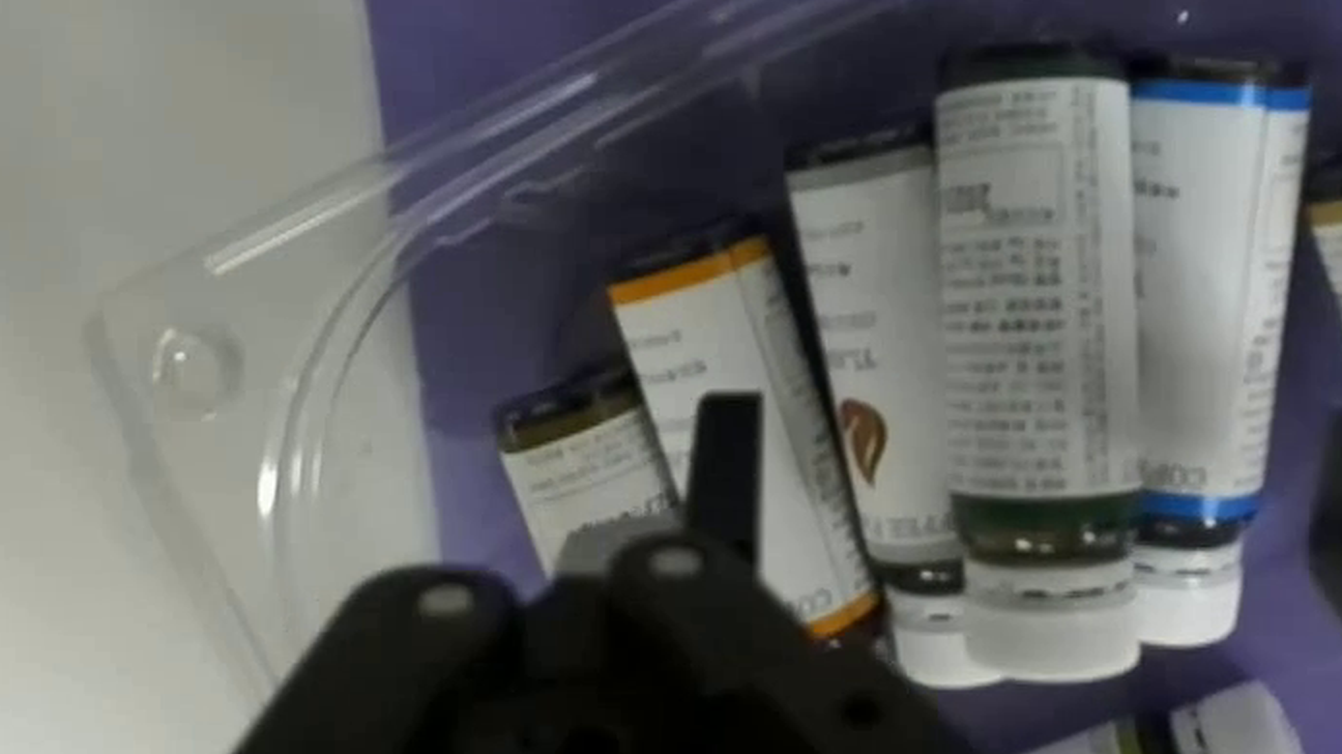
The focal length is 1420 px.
1. If a bug swapped left and right in a detector, which object would it wrongly call the left one, the orange-banded bottle seen at (699, 337) or the blue-banded bottle seen at (1215, 289)?
the blue-banded bottle
2. If the blue-banded bottle seen at (1215, 289) is dragged toward the orange-banded bottle seen at (699, 337), which side of the blue-banded bottle seen at (1215, 289) leads, right or left?
left
3. If the green-banded bottle seen at (1037, 289) slid sideways at a constant speed, which way, right or left, would get it out of the photo sooner?
right
4. With 12 o'clock as straight ahead, which is closer to the direction of the green-banded bottle seen at (1037, 289) for a viewer at the camera looking where it looks: 3 o'clock or 9 o'clock?
3 o'clock
